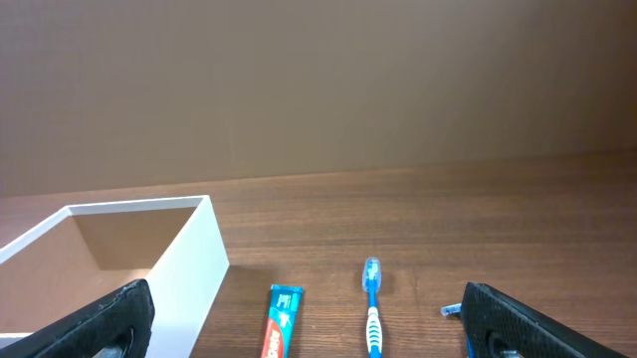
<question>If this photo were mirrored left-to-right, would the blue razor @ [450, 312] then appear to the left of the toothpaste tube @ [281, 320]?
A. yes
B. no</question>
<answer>A</answer>
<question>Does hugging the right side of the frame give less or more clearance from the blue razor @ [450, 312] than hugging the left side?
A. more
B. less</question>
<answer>B</answer>
